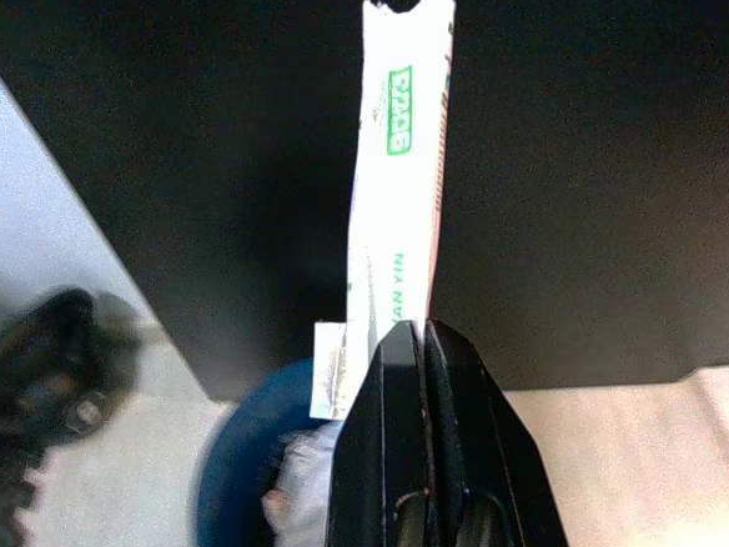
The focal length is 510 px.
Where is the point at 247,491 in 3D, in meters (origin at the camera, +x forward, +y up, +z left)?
(0.565, -0.238, 0.127)

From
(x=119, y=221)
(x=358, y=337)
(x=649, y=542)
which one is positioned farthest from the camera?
(x=649, y=542)

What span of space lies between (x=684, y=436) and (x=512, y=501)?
0.879 meters

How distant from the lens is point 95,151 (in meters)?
0.355

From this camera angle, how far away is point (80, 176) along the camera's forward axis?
0.374 meters

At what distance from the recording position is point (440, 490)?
73 millimetres

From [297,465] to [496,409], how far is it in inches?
22.12

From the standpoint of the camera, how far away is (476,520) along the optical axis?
6.7 cm

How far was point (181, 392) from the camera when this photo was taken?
0.797m

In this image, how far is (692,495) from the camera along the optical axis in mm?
725

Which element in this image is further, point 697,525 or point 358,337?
point 697,525

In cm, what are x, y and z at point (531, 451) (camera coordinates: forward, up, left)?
(7.3, -2.6, -2.4)

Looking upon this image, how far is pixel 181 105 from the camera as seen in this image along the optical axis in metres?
0.323

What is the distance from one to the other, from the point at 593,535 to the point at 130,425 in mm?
683

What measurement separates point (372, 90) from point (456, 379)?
0.079 meters

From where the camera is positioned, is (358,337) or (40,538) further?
(40,538)

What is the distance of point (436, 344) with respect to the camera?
0.094m
